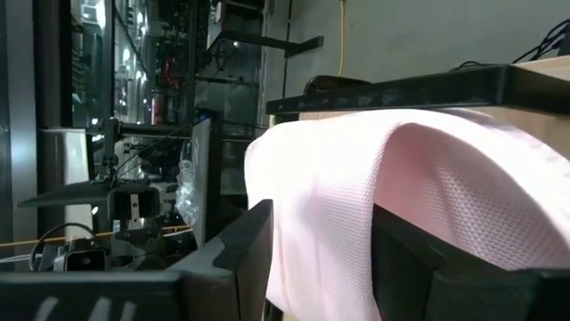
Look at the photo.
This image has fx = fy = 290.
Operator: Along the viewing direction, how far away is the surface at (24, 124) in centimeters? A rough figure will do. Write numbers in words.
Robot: Two hundred ninety-two centimetres.
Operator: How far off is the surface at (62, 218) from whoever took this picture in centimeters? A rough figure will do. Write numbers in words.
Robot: Three hundred twenty-four centimetres.
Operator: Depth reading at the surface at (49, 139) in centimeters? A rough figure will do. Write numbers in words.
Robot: Three hundred ten centimetres.
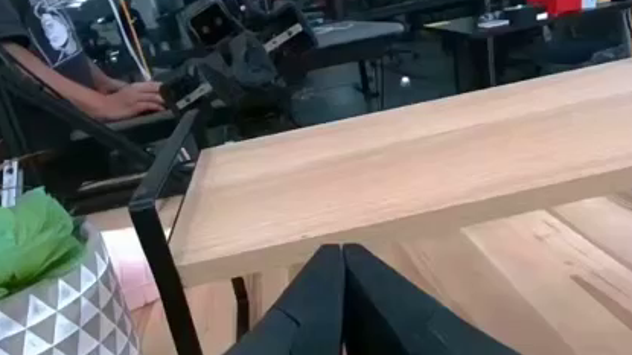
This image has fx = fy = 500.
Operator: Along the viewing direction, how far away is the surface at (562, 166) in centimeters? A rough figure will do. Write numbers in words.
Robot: Twenty-four centimetres.
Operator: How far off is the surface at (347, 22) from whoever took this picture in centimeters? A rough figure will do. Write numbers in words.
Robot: One hundred forty-eight centimetres.
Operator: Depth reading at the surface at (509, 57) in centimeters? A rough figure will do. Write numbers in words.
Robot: Three hundred eighteen centimetres.
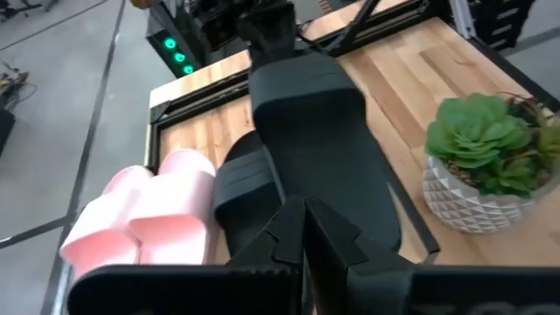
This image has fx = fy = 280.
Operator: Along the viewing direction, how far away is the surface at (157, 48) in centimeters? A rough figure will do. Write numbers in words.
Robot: Two hundred six centimetres.
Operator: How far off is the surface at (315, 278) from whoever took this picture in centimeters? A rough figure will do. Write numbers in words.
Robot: Nine centimetres.
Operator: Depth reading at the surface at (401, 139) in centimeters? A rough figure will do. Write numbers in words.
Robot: Fifty-one centimetres.
